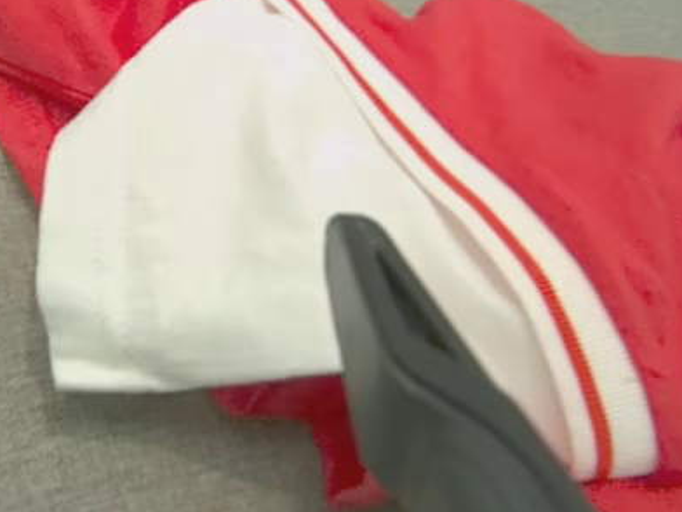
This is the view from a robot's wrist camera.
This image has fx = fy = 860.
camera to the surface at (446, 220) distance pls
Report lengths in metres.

0.200 meters

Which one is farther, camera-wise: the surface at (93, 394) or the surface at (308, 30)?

the surface at (308, 30)

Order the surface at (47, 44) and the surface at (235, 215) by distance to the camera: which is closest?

the surface at (235, 215)

